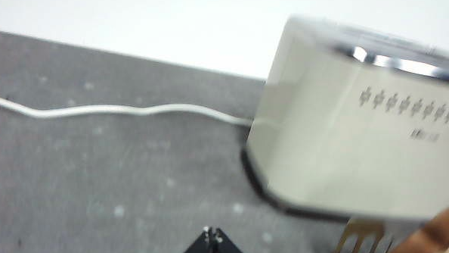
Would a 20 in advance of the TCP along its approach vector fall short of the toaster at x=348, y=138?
nope
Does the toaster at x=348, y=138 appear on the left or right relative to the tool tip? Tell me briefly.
To grasp the toaster at x=348, y=138, the jaws have to slide right.
